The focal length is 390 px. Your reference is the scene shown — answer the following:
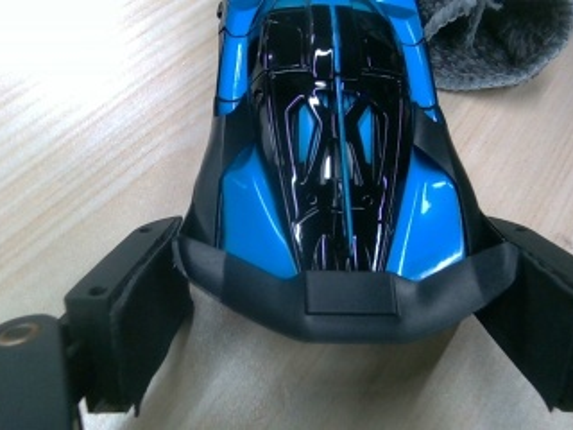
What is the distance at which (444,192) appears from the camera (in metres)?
0.080

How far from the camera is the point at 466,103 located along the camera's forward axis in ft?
0.470

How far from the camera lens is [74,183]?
4.70 inches

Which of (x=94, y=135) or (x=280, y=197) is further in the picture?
(x=94, y=135)

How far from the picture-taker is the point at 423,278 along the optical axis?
2.77 inches

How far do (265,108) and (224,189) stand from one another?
0.021 meters

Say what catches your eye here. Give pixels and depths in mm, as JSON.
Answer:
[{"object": "cloth", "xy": [500, 42], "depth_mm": 145}, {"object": "car", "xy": [330, 153], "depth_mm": 82}]

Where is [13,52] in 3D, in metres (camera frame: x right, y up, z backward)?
(-0.101, 0.060, -0.143)

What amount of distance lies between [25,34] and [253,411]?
157 mm

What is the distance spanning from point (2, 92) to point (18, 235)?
0.190 ft

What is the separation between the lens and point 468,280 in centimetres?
6.8

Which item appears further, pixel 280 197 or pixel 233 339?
pixel 233 339

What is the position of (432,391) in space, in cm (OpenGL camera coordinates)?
(3.7, -4.5, -9.8)

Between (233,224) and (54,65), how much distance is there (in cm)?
11.4

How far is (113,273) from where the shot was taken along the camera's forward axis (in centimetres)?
6.7

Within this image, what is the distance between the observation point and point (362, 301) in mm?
66

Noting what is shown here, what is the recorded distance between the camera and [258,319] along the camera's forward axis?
6.5cm

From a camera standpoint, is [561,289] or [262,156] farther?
[262,156]
